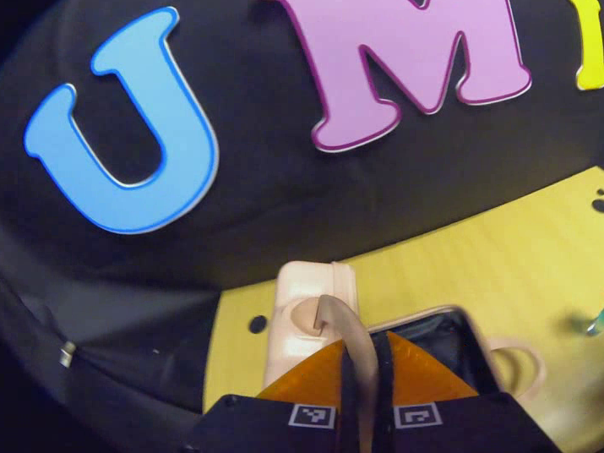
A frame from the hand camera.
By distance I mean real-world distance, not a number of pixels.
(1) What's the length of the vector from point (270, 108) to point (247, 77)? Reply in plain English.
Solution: Straight line: 52 millimeters.
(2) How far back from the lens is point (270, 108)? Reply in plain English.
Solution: About 282 millimeters from the camera.
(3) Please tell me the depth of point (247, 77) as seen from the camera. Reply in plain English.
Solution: I'd say 245 millimeters.
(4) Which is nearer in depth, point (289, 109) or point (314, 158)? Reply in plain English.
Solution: Point (289, 109) is nearer the lens.
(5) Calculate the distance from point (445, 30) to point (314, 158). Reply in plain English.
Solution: ~251 millimeters
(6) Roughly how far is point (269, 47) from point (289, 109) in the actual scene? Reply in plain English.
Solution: Just about 87 millimeters.
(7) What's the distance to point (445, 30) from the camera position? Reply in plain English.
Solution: Maybe 194 millimeters.
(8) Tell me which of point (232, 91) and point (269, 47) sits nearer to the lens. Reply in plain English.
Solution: Point (269, 47), by the look of it.
